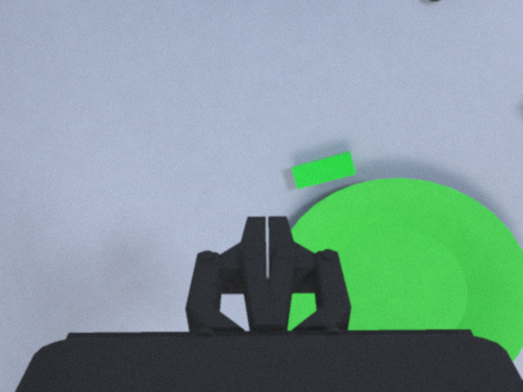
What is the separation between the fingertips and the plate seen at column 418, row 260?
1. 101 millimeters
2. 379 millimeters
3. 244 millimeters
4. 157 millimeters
3
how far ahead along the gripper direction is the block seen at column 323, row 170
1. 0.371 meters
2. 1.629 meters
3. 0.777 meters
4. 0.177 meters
4
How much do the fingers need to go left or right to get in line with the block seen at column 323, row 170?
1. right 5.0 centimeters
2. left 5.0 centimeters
1
